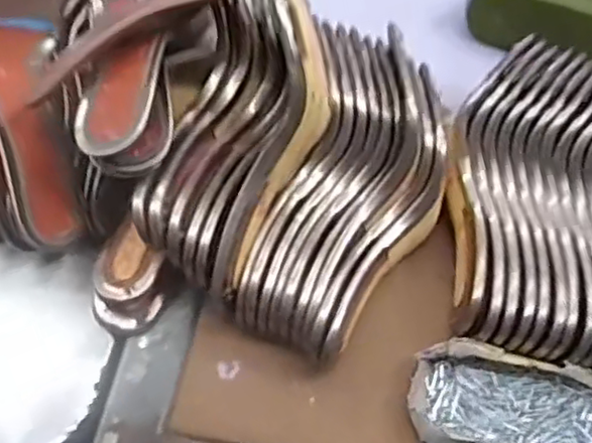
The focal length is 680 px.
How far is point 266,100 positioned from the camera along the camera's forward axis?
0.457m

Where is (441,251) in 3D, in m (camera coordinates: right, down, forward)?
(0.107, 0.022, 0.492)

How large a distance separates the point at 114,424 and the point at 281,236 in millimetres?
160

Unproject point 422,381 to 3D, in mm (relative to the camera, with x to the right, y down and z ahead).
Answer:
(81, 103, 432)

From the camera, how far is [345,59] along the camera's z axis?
1.557 ft

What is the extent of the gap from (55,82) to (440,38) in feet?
1.170

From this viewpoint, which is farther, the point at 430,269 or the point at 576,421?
the point at 430,269

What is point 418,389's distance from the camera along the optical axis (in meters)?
0.423

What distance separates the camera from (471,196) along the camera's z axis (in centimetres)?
46.7

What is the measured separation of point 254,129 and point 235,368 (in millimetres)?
159

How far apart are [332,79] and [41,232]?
0.217 metres

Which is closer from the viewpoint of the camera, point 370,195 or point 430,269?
point 370,195

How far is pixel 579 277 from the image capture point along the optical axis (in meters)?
0.434

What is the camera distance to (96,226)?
464mm

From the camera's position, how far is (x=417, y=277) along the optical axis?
491 mm

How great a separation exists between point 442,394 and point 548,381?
0.224ft

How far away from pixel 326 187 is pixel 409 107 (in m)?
0.076

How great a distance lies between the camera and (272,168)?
424 millimetres

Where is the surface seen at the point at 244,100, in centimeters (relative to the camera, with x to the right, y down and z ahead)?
(-3.4, -8.1, 45.5)

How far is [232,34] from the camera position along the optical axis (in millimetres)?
459
